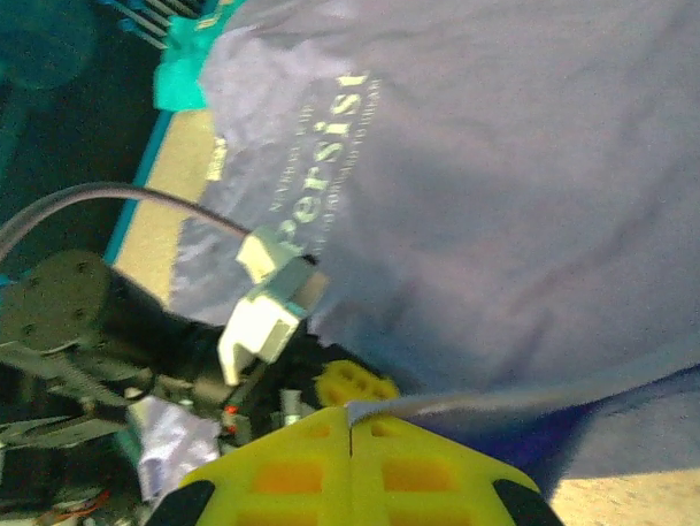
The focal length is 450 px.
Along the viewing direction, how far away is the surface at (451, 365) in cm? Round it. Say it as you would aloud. Thirty centimetres.
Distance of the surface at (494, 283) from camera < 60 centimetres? Yes.
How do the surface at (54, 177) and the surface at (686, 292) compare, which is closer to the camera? The surface at (686, 292).
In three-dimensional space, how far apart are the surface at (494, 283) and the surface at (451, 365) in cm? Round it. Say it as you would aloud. Six centimetres.
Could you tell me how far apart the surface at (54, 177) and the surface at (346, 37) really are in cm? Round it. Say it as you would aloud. Fifty-two centimetres.
